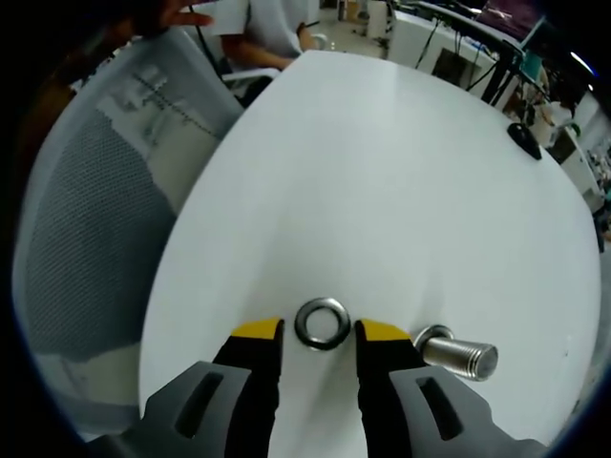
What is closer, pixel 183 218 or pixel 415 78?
pixel 183 218

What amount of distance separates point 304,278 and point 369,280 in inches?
1.76

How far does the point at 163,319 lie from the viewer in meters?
0.12

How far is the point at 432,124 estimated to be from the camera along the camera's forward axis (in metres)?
0.19

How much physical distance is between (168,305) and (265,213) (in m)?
0.11

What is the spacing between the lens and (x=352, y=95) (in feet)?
0.68

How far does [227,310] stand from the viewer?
12.5 cm

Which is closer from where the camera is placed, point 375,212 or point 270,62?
point 375,212

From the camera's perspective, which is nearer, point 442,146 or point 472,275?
point 472,275

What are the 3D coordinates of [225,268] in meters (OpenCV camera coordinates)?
(-0.063, 0.027, 0.136)

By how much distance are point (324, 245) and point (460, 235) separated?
0.12 m

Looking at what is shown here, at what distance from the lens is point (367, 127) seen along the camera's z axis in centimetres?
18.3

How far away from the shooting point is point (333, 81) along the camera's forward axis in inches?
8.74

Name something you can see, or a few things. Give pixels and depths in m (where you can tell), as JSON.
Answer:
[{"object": "upright bolt", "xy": [456, 350], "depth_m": 0.068}, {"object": "washer", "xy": [299, 322], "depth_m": 0.120}, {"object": "grey mesh chair", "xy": [85, 218]}]

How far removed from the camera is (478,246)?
0.14m

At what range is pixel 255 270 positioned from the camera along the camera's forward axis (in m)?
0.14

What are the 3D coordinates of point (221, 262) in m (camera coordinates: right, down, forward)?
(-0.068, 0.023, 0.138)

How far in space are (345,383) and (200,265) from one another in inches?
5.31
